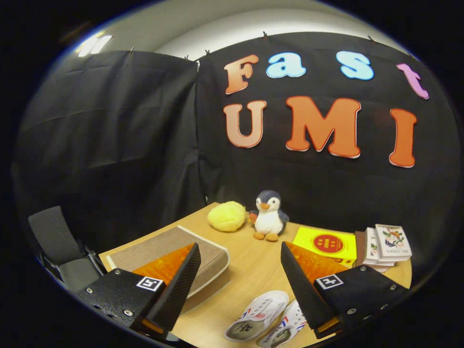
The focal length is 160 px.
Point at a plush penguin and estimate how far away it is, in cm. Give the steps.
Pixel: (268, 215)
Edge pixels: (257, 213), (289, 218)
Size in the image = √((289 - 257)² + (218 - 213)²) = 32 px
True size ≈ 13.4 cm
Depth = focal length · true size / size in the image = 160 · 13.4 / 32 = 67.0 cm
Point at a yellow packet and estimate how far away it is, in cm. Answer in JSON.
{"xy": [326, 244], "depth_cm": 47.3}
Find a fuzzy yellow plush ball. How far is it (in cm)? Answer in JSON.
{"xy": [227, 215], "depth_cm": 64.1}
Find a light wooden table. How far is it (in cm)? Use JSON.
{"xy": [254, 276], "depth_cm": 40.1}
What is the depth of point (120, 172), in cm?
76.4
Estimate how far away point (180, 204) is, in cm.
108.8
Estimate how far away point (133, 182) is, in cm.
84.9
